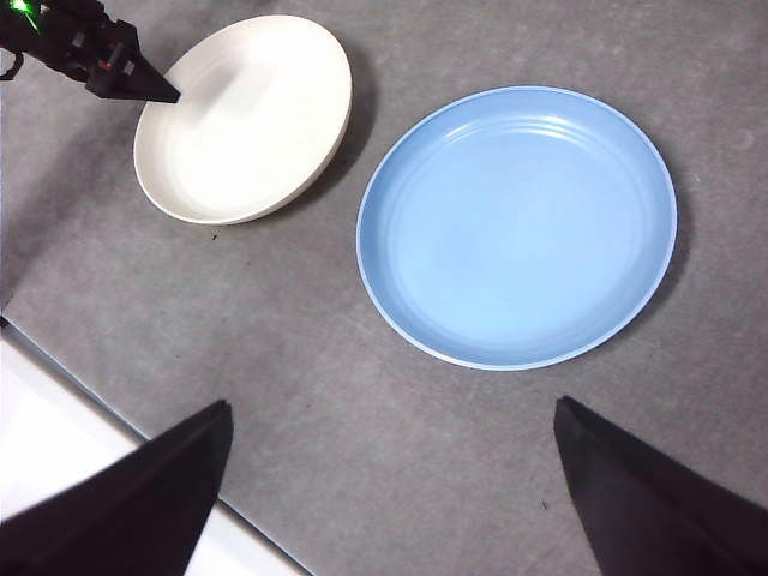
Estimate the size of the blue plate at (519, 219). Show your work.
Physical size: about 19.7 cm
Edges: (358, 228), (676, 228)
Size in pixels = 676 - 358 = 318 px
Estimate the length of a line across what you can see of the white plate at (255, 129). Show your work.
Physical size: about 19.7 cm
Edges: (159, 207), (332, 35)
Size in pixels = sqrt((332 - 159)^2 + (207 - 35)^2) = 244 px
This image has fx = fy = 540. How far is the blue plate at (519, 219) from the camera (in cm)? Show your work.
Distance = focal length * physical size / size in pixels = 540 * 19.7 / 318 = 33.5 cm
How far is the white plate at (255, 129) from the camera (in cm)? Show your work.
Distance = focal length * physical size / size in pixels = 540 * 19.7 / 244 = 43.6 cm
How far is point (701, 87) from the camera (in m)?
0.37
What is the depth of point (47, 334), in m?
0.45
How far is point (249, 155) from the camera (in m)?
0.45
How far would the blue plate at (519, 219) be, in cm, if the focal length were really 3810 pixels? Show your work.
Distance = focal length * physical size / size in pixels = 3810 * 19.7 / 318 = 236.0 cm
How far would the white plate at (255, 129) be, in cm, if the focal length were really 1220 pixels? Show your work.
Distance = focal length * physical size / size in pixels = 1220 * 19.7 / 244 = 98.5 cm
